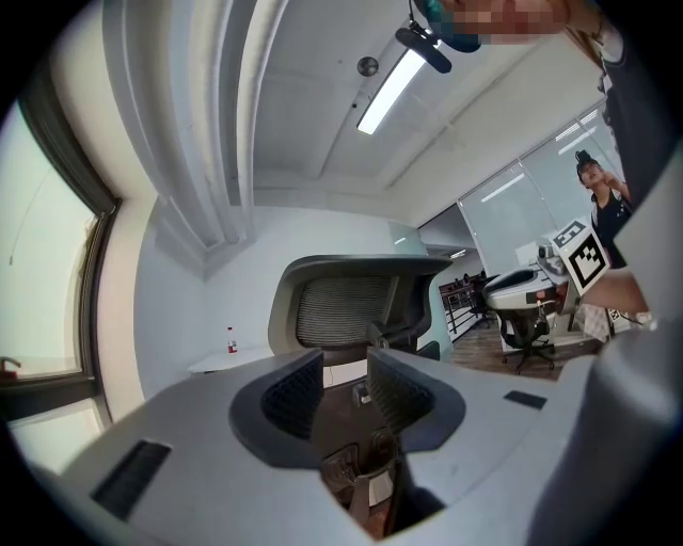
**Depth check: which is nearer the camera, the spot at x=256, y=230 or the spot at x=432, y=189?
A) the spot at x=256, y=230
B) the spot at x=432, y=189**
A)

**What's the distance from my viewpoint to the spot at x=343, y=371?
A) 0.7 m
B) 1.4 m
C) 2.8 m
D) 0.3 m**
B)

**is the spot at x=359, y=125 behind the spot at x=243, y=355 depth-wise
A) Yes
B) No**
A)

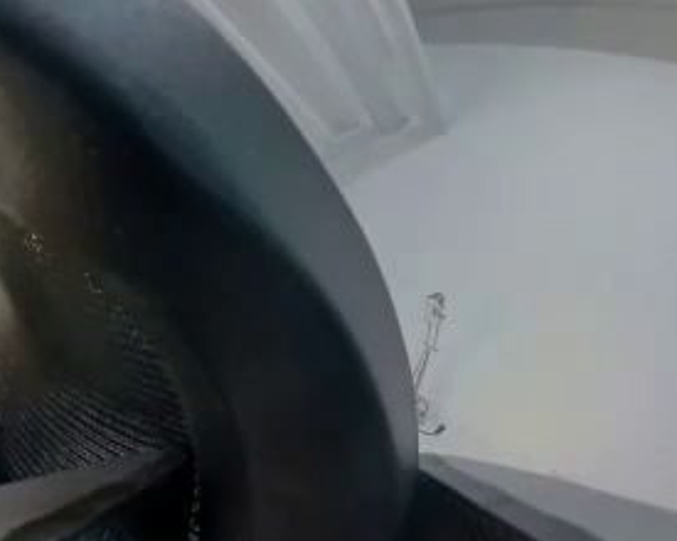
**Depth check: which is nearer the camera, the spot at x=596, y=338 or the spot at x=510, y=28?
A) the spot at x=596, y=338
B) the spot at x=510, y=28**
A)

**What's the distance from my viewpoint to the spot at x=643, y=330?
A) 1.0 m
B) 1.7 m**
A)

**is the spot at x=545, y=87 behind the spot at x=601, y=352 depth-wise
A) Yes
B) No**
A)

